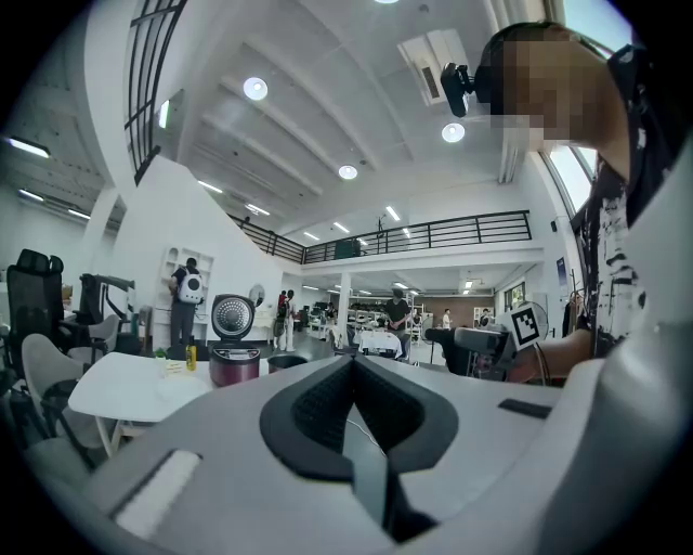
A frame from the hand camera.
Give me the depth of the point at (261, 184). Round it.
around 6.1m

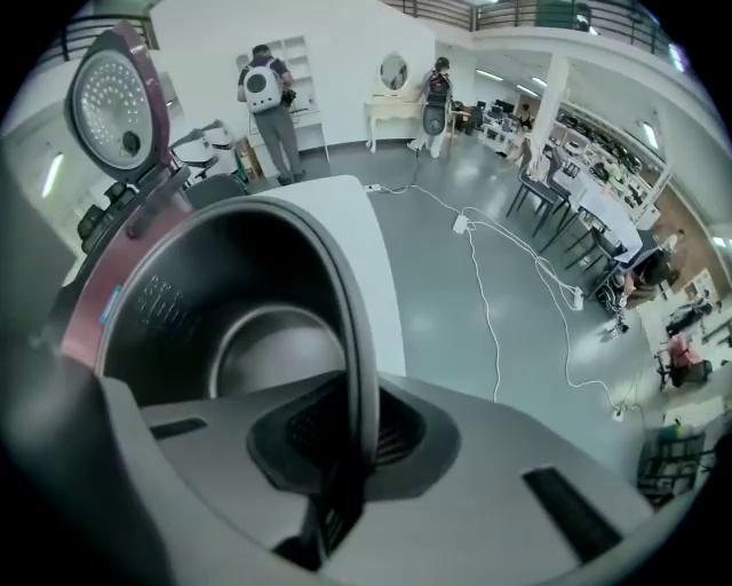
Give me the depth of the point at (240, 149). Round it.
around 1.7m

